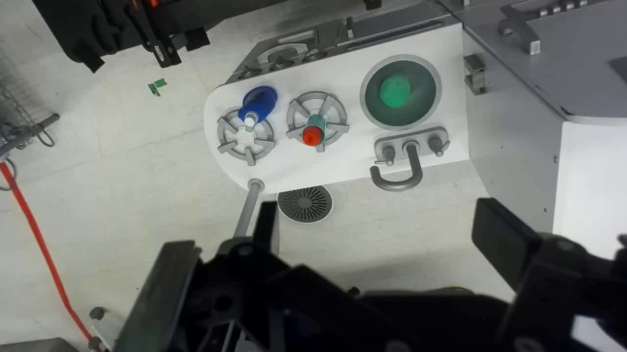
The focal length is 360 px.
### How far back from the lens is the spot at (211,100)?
~78.9 centimeters

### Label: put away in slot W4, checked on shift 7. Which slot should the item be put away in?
Slot W4

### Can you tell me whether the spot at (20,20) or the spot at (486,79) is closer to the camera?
the spot at (486,79)

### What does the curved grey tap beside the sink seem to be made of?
Plastic

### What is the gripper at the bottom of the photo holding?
Nothing

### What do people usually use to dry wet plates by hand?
A dish towel

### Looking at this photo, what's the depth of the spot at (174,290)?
~9.5 centimeters

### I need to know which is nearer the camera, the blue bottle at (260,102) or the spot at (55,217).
the blue bottle at (260,102)

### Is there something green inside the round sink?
Yes, there is a green object in the sink.

